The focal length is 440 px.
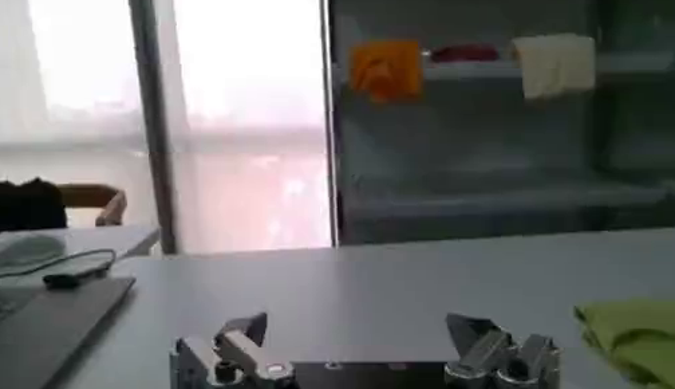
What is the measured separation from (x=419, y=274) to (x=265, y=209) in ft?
4.240

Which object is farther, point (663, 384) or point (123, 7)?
point (123, 7)

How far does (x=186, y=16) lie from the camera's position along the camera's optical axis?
1.661 metres

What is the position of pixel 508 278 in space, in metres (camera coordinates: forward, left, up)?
(0.519, -0.201, -0.099)

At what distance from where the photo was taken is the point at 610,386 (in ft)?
1.030

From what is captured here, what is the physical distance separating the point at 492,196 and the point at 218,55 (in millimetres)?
1118

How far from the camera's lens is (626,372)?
328 millimetres

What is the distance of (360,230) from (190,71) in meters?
0.885

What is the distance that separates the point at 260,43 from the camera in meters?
1.662

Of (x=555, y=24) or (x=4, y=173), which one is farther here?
(x=4, y=173)

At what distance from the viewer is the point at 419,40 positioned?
59.30 inches

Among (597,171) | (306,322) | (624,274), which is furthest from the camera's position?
(597,171)

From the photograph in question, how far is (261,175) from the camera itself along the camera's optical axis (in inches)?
69.00

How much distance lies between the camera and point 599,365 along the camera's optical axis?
340mm

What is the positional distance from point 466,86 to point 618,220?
2.294 ft

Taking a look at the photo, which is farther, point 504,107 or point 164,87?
point 164,87

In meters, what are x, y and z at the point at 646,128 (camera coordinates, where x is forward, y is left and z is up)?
(1.536, -1.062, 0.227)

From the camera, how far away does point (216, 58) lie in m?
1.684

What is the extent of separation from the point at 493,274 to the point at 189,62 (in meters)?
1.502

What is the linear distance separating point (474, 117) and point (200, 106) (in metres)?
1.021

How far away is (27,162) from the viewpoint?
1765 millimetres

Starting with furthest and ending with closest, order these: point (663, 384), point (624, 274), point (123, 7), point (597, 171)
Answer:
point (123, 7) → point (597, 171) → point (624, 274) → point (663, 384)

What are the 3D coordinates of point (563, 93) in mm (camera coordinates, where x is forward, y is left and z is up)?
(1170, -589, 263)
